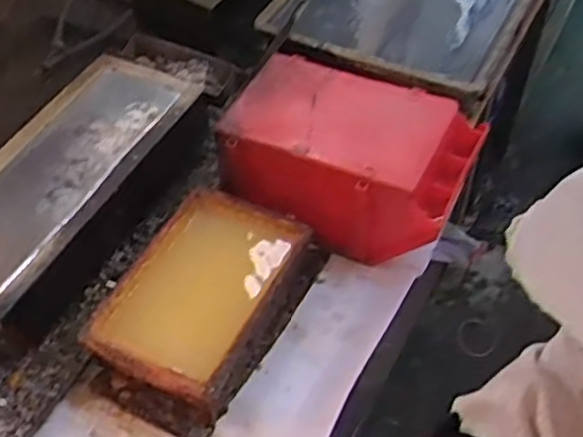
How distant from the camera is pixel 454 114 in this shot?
744mm

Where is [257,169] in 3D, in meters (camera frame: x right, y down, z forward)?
(-0.034, -0.049, 0.734)

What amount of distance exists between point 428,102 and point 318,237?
0.173 metres

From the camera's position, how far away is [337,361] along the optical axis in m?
0.687

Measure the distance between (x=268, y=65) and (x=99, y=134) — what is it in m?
0.191

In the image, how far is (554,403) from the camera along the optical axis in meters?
0.445

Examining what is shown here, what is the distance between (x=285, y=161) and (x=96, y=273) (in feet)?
0.748

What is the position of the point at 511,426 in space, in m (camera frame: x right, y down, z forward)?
(0.131, 0.124, 0.447)

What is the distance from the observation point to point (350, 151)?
69.0 cm

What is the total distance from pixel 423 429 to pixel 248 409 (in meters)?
0.985

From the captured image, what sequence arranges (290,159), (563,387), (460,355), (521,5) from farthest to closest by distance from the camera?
(460,355) > (521,5) > (290,159) > (563,387)

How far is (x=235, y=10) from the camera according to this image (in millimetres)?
1001

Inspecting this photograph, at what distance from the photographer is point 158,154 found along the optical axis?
81.6cm

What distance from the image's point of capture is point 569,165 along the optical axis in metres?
2.109

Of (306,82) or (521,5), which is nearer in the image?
(306,82)

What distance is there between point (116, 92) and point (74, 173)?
0.392 ft

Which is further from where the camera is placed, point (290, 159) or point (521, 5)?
point (521, 5)

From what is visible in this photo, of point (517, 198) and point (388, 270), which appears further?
point (517, 198)

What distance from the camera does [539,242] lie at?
387 millimetres

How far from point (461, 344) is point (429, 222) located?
1.062 meters

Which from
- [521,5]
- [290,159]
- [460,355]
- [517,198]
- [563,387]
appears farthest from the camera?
[517,198]

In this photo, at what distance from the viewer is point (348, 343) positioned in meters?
0.698

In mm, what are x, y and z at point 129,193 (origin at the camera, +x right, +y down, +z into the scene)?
(-172, -27, 784)
